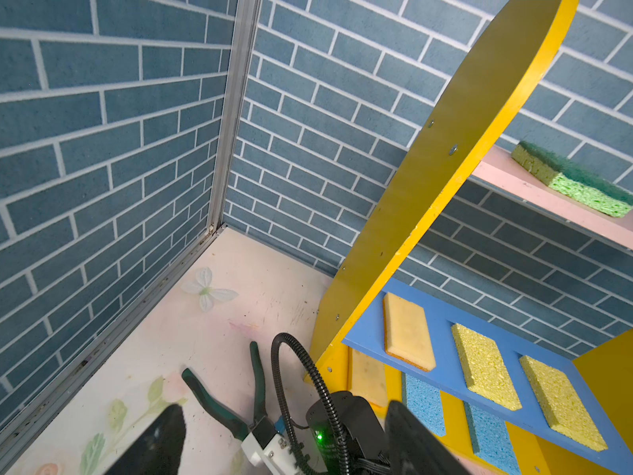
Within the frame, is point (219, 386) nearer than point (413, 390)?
Yes

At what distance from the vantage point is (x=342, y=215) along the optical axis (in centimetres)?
68.7

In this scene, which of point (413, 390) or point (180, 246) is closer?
point (413, 390)

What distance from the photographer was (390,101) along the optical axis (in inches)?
21.96

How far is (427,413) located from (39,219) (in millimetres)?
652

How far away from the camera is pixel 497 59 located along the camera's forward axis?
293mm

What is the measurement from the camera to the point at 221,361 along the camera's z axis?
1.439 ft

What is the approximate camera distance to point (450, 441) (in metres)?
0.498

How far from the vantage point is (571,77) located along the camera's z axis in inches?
19.95

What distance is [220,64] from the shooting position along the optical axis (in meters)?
0.506

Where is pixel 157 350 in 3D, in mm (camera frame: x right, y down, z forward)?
(-270, 179, 407)

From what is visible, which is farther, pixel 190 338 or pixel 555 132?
pixel 555 132

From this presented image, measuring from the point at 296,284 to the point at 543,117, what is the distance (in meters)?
0.547

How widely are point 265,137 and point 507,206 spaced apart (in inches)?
21.02

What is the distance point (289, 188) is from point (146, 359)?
18.24 inches

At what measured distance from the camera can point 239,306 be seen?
541 millimetres

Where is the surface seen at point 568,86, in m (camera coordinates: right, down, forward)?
(0.400, -0.225, 0.512)
